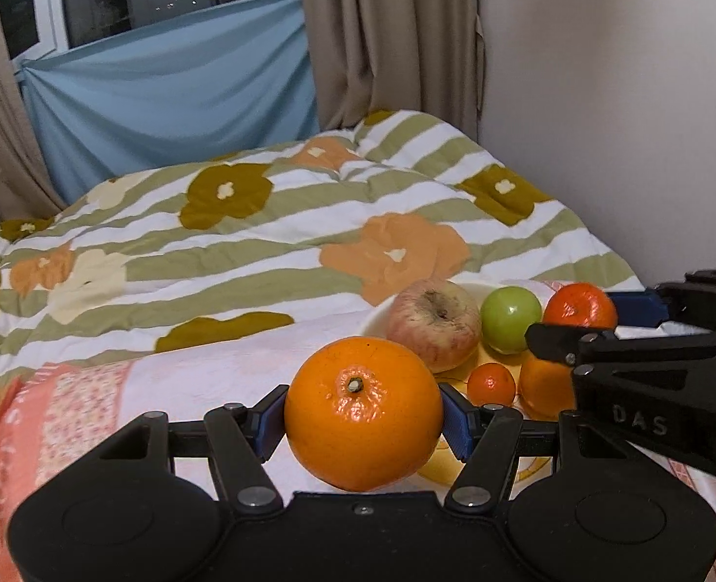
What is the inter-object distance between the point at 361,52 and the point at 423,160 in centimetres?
41.6

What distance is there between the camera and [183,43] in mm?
987

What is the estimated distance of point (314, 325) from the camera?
0.349 meters

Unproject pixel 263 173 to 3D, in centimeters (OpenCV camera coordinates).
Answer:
(-23.4, -29.4, 85.2)

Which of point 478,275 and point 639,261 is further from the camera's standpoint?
point 639,261

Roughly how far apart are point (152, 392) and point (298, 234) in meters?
0.513

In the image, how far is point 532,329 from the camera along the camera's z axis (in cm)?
16.0

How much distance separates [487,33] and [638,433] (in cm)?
142.7

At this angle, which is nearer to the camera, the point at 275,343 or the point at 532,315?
the point at 532,315

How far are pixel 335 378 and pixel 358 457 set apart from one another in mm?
28

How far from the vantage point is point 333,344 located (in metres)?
0.135

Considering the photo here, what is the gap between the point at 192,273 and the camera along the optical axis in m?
0.689

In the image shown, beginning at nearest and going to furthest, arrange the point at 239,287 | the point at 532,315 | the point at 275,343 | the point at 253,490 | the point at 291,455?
the point at 253,490, the point at 291,455, the point at 532,315, the point at 275,343, the point at 239,287

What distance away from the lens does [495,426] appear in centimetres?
8.9

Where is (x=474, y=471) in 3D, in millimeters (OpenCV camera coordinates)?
(25, 38, 68)

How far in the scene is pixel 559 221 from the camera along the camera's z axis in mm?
673

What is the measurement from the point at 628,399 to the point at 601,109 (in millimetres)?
1013

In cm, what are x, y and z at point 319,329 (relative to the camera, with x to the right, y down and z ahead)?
(-3.6, 3.6, 33.8)

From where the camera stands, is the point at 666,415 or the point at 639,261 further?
the point at 639,261

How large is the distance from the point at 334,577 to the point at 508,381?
0.742 ft

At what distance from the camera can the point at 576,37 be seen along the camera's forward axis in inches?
26.96

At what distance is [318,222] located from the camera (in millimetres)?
756

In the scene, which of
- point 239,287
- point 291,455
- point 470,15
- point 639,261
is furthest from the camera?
point 470,15
